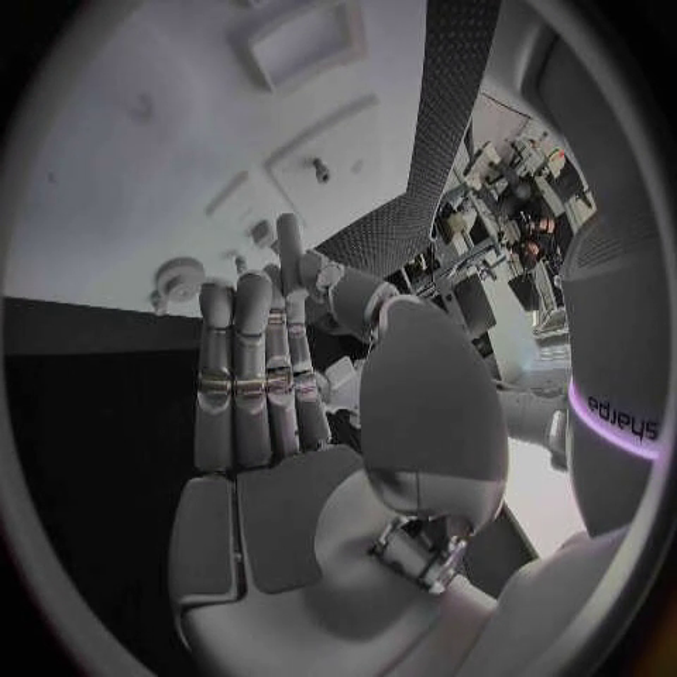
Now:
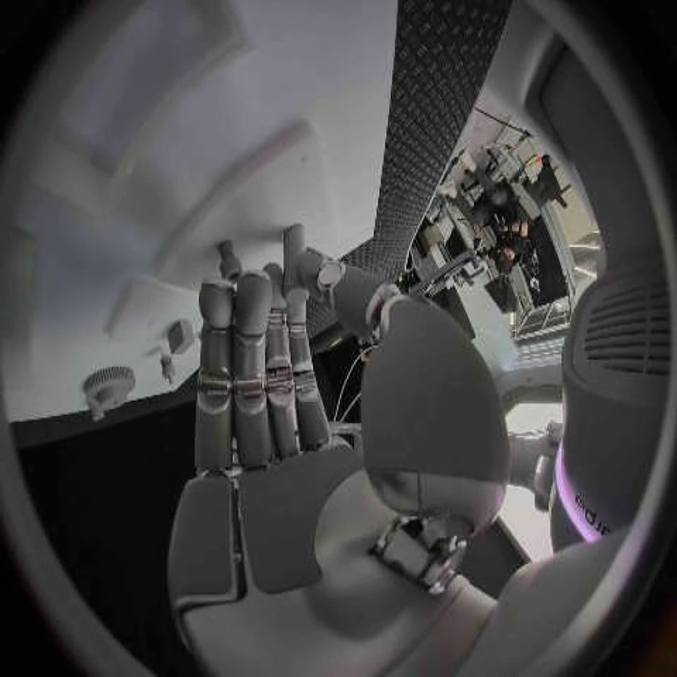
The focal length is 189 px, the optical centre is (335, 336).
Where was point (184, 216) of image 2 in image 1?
[297, 134]
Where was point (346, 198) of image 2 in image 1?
[390, 152]
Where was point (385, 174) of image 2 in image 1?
[417, 140]
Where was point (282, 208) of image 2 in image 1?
[353, 147]
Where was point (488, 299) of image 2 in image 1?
[511, 294]
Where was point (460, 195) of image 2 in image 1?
[485, 188]
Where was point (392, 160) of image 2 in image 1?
[422, 130]
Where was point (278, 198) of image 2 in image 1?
[353, 139]
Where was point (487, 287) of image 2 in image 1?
[510, 283]
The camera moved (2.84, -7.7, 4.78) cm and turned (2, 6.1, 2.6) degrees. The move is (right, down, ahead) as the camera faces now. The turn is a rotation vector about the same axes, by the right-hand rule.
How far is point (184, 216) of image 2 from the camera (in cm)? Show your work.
Same point in image 1: (297, 134)
Lens distortion: too large to triangulate
Depth ≈ 7.1 cm
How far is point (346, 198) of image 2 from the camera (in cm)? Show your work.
Same point in image 1: (390, 152)
Lens distortion: too large to triangulate
Depth ≈ 13.7 cm
